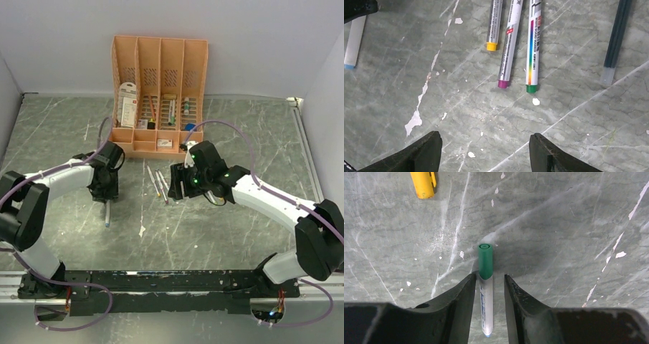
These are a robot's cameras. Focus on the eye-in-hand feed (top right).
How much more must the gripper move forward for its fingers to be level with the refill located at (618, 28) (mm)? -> 85
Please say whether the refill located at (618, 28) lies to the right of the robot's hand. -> yes
